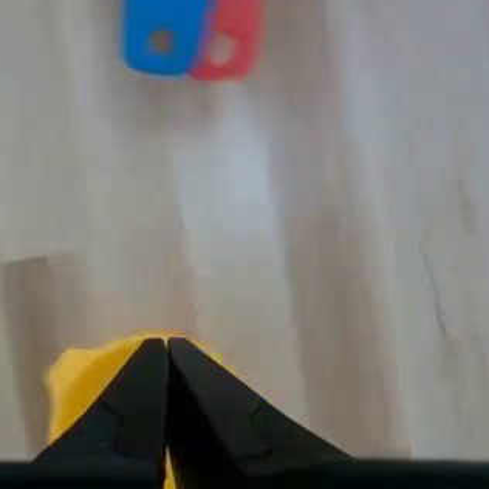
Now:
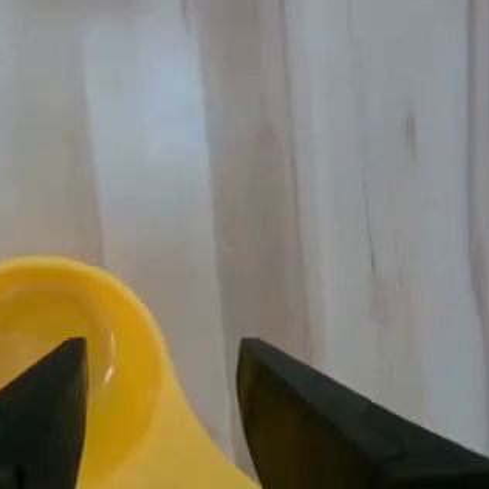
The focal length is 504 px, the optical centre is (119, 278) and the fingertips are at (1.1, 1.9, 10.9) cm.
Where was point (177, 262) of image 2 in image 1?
[259, 327]
